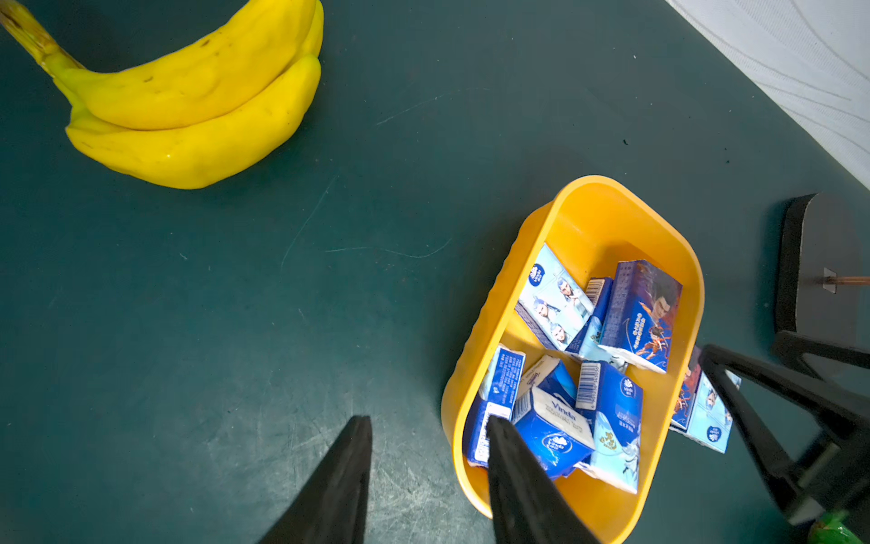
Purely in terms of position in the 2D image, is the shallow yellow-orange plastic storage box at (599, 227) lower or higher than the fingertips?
higher
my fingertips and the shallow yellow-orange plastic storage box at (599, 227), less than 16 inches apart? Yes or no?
yes
